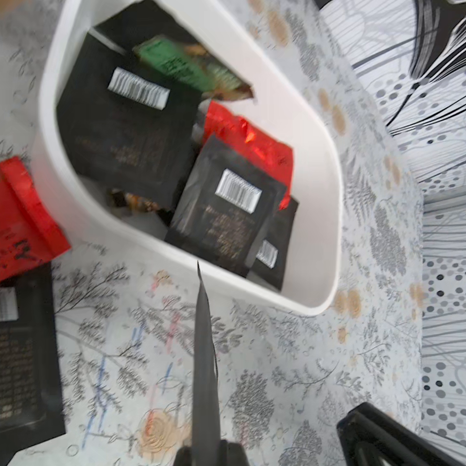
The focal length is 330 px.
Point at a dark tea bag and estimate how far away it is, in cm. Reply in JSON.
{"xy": [230, 201], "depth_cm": 22.6}
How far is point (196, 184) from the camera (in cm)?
20.6
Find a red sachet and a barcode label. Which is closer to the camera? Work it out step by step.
Red sachet: pixel (268, 153), depth ≈ 25.4 cm
Barcode label: pixel (126, 84), depth ≈ 20.4 cm
Compare the depths: 20.4 < 25.4
Answer: barcode label
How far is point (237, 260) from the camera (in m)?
0.249
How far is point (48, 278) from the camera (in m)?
0.186
